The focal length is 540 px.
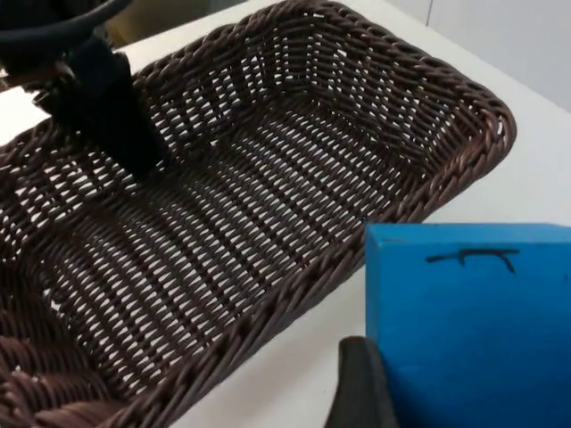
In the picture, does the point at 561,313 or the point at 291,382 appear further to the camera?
the point at 291,382

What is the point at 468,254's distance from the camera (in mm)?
108

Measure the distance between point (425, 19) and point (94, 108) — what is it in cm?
60.7

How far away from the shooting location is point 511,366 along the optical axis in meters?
0.111

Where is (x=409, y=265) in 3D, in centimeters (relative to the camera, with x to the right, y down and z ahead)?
(2.5, 0.7, 10.9)

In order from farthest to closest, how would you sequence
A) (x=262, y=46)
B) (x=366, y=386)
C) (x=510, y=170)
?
1. (x=510, y=170)
2. (x=262, y=46)
3. (x=366, y=386)

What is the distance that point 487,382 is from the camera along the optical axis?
112 mm

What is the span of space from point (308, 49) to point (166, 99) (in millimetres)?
124

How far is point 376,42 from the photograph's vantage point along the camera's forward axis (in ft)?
1.304

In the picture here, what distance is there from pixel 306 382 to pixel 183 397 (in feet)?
0.743

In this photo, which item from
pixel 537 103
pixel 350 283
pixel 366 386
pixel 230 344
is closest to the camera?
pixel 366 386

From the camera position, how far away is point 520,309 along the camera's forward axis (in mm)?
110

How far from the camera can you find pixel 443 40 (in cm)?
75.0

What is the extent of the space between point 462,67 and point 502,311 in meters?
0.671

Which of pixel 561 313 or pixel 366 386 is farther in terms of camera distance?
pixel 561 313

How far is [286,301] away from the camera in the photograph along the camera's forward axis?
0.258 meters

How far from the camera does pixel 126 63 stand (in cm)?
31.2

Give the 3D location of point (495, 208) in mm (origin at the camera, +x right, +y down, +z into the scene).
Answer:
(216, -22, 560)

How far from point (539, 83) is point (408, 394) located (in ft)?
2.167

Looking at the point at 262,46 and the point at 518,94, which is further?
the point at 518,94

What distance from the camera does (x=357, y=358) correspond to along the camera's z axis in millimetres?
101

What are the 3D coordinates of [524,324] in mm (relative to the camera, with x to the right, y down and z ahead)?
(48, 19, 110)
